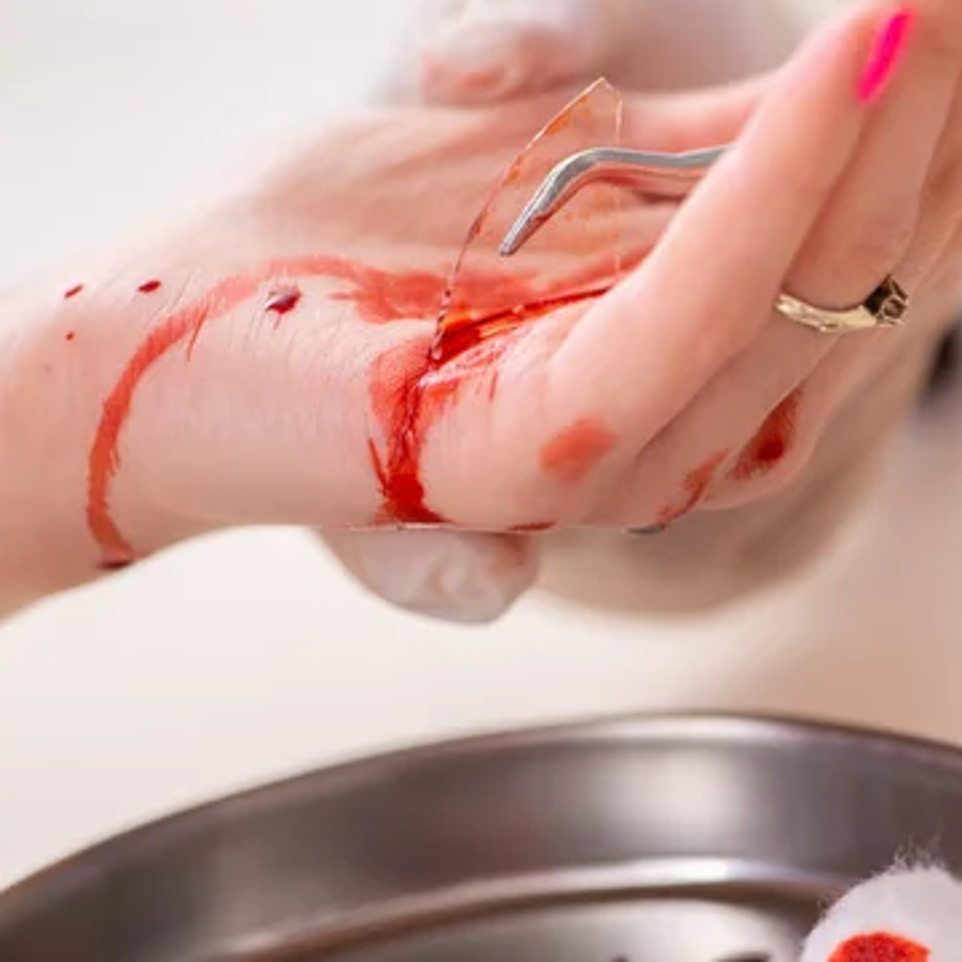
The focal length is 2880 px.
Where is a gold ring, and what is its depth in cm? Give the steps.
Location: (850, 317)
Endpoints: (778, 312), (909, 304)
Span in pixels = sqrt((909 - 778)^2 + (312 - 304)^2) = 131 px
Real span: about 1.9 cm
Distance = focal length * real span / span in pixels = 2880 * 1.9 / 131 = 41.8 cm
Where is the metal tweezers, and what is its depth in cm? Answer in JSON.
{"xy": [671, 178], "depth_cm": 44.3}
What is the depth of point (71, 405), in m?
0.455
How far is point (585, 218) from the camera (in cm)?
44.7
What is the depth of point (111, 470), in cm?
45.4
